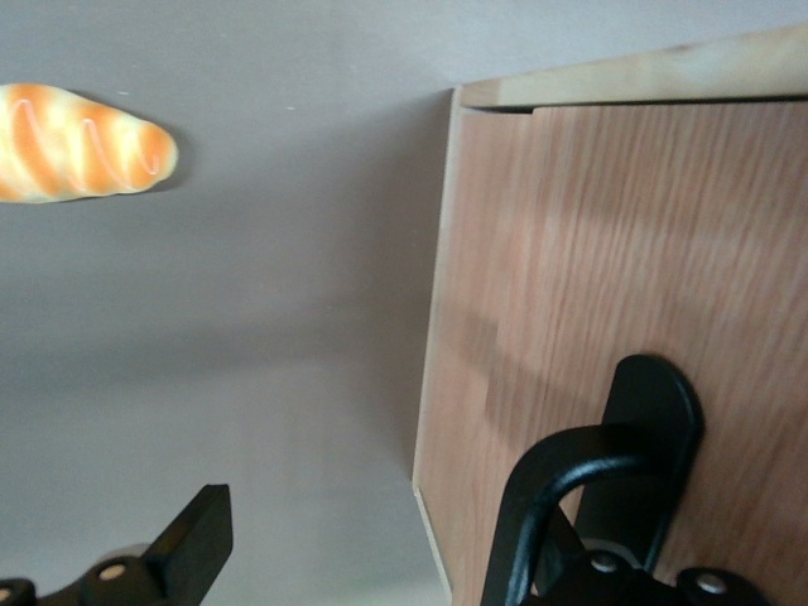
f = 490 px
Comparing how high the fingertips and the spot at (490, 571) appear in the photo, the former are higher.
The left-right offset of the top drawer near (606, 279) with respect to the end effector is 7.9cm to the right.
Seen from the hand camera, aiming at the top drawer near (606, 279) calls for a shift up.
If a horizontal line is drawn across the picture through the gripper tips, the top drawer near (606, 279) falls above it.
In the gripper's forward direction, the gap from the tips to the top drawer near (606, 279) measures 1.0cm.
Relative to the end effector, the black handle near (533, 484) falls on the right.
